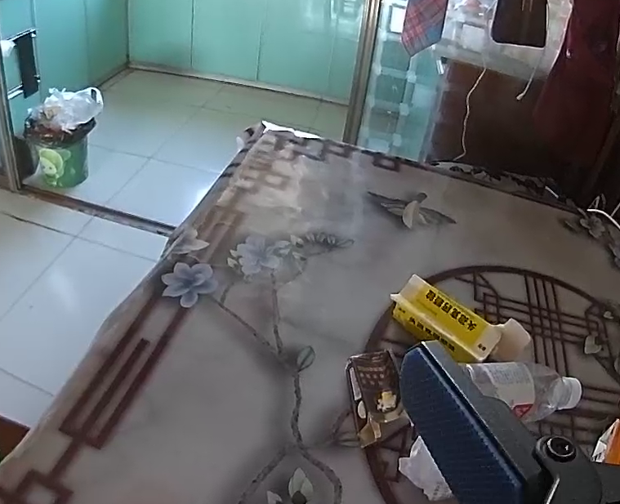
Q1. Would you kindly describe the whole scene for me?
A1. A table with a flower, bird and lattice patterned cover fills much of the view, with some packaging and a clear bottle near the gripper. Beyond it is a pale tiled floor with a lined bin standing by a doorway. Some cloth items hang in the background at the upper right.

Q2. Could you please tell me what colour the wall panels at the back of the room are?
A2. The wall panels are a light bluish green.

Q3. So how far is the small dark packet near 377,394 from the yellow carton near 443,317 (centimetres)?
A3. 11.6

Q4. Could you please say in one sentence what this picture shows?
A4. It shows a gripper reaching over a table with a patterned cover, where a few packages and a plastic bottle are lying.

